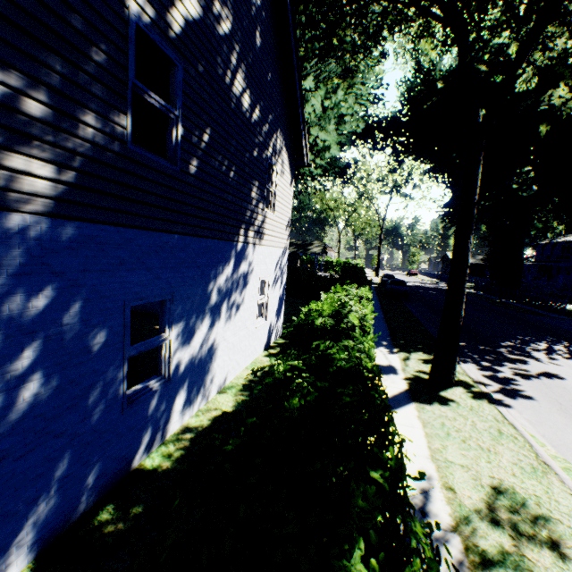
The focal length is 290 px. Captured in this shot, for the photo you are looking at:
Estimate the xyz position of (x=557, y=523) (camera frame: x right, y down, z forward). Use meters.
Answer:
(3.57, 3.12, 3.76)

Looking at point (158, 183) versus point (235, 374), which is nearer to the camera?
point (158, 183)

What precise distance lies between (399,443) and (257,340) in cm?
731

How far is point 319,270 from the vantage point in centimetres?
5678

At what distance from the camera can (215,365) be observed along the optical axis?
6.44m

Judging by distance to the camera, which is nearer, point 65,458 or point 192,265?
point 65,458

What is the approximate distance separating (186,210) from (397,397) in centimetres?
627

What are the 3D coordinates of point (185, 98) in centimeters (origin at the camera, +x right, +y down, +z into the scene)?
(-158, -294, 449)

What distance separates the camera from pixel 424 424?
19.1 ft

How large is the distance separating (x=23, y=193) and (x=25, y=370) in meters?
1.63

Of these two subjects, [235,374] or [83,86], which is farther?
[235,374]

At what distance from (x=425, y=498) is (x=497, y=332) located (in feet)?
48.0

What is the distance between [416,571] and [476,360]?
11.2 m

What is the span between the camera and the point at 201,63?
15.7 ft

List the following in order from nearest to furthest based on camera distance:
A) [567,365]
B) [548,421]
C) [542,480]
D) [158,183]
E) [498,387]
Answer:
[158,183]
[542,480]
[548,421]
[498,387]
[567,365]

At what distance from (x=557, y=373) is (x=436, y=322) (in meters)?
7.21

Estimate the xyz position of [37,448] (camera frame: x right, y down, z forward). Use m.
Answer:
(-2.50, 1.64, 2.89)

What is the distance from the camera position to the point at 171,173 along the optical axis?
4.36m

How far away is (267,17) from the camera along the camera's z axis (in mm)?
7164

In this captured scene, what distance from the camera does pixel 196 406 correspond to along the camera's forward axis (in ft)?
19.0

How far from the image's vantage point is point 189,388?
18.0ft

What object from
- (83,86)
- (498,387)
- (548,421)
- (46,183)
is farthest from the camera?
(498,387)

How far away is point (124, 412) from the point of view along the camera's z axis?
3939 millimetres
